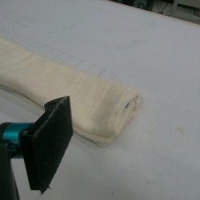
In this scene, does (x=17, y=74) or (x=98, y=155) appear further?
(x=17, y=74)

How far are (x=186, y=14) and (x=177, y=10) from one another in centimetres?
15.5

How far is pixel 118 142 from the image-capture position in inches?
6.99

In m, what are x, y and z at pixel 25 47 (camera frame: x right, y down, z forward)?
(-0.118, -0.083, 0.303)

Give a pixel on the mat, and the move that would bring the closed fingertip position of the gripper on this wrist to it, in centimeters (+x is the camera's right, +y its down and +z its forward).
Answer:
(176, 54), offset (11.0, -8.4, 18.8)

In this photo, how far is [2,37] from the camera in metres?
0.327

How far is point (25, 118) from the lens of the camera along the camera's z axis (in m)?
0.200

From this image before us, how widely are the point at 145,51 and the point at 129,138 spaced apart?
0.590ft

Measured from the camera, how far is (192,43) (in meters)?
0.328

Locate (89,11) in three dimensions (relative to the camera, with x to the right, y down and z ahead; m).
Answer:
(-0.023, -0.208, 0.428)

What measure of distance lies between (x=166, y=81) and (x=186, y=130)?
3.32 inches

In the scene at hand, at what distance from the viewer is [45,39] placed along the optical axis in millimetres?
324

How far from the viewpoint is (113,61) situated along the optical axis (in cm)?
27.9

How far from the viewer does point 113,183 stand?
0.150 meters

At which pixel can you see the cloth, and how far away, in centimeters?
[46, 83], 21.5 centimeters

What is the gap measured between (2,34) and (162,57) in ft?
0.920

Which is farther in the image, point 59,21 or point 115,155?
point 59,21

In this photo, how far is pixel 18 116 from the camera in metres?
0.202

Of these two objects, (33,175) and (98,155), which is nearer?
(33,175)
